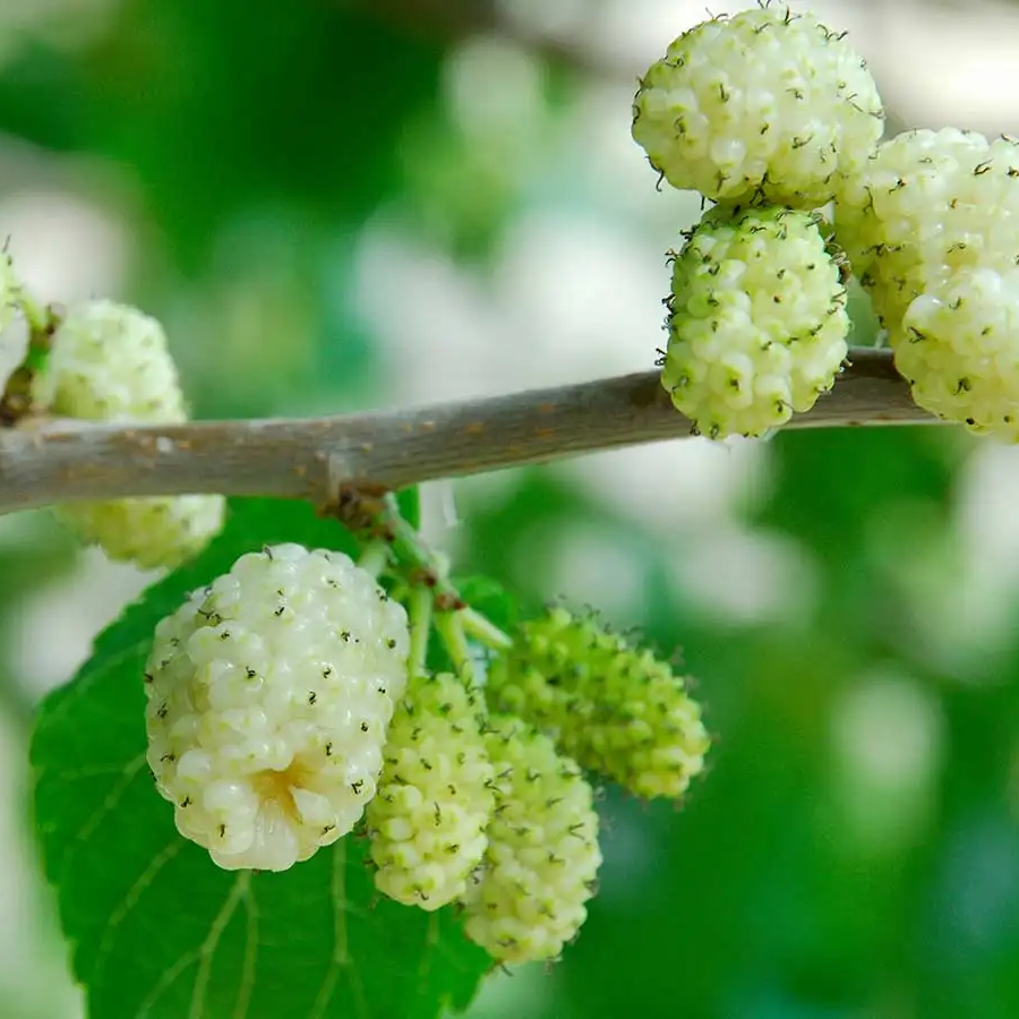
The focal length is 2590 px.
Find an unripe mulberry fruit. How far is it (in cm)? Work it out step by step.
Position in the image: (275, 704)
Endpoints: (229, 867), (319, 551)
Size in the image = √((319 - 229)² + (867 - 551)²) = 329 px
Actual size ≈ 1.9 cm
Depth = focal length × actual size / size in the image = 2590 × 1.9 / 329 = 15.0 cm
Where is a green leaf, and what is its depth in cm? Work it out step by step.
Position in the image: (181, 892)
Endpoints: (84, 668), (323, 1016)
Size in the image = √((323 - 84)² + (1016 - 668)²) = 422 px
Actual size ≈ 3.0 cm
Depth = focal length × actual size / size in the image = 2590 × 3.0 / 422 = 18.4 cm
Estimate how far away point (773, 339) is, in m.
0.148
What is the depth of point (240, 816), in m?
0.151
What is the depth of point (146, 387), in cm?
18.4
